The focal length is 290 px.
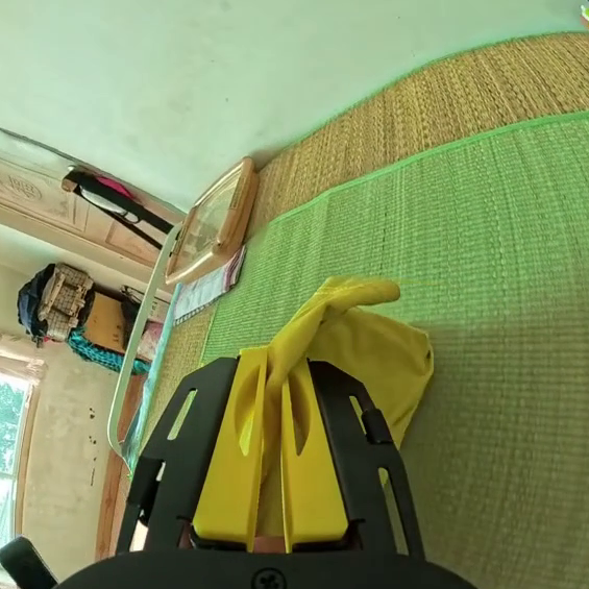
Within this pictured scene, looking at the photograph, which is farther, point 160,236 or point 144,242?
point 144,242

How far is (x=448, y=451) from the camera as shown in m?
0.24

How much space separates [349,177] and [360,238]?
0.532 ft

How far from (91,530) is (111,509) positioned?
389mm

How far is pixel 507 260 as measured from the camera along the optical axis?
0.28 m

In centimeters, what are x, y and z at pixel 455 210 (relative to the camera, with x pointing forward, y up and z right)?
(35.9, 12.0, 21.4)

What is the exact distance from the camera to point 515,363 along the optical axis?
9.19 inches

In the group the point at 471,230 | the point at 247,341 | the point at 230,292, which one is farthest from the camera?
the point at 230,292

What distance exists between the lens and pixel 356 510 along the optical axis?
0.179ft

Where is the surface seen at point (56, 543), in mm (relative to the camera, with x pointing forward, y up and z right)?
(1526, -2388, -2414)

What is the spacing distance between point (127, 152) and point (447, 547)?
1.25 metres

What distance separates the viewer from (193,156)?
892 mm

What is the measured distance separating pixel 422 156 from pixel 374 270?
21.5cm

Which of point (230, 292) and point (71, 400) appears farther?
point (71, 400)

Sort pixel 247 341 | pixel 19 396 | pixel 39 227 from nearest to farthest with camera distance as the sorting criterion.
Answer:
pixel 247 341 < pixel 39 227 < pixel 19 396

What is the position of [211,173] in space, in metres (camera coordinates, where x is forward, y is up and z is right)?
(0.961, 0.430, -0.277)

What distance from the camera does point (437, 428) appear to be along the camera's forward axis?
0.840 ft

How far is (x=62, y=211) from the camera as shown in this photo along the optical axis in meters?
1.33

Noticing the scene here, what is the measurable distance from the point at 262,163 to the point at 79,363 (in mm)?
2607

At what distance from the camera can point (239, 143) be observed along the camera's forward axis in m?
0.83

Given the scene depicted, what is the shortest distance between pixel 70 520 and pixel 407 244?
3542 mm

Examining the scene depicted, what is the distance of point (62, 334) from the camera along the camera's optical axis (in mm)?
1700

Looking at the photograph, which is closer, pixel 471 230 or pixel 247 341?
pixel 471 230
